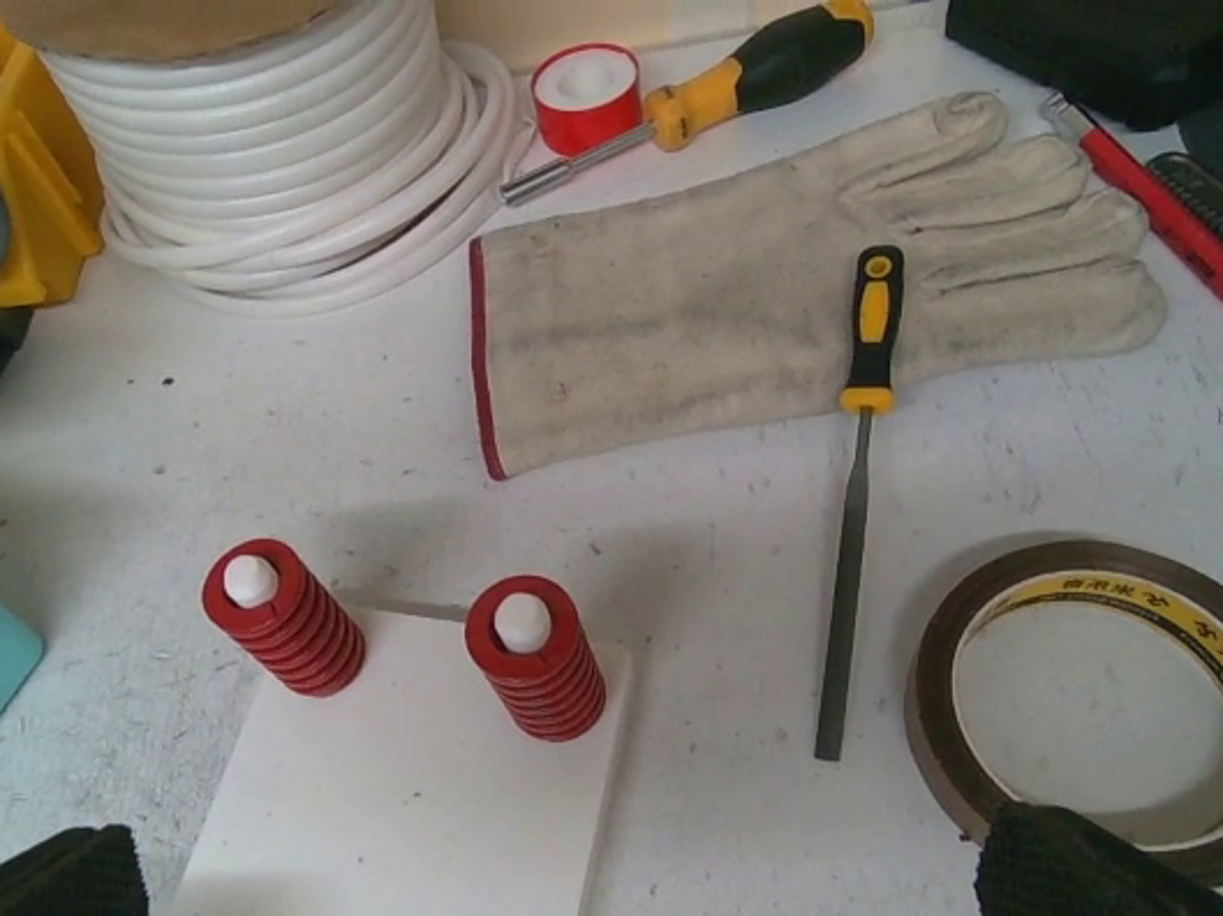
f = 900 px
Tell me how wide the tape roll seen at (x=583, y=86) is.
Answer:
Something like 5 cm.
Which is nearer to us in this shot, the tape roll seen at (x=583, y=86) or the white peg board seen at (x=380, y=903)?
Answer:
I'd say the white peg board.
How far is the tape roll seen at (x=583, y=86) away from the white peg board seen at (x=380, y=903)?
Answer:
36 cm or so.
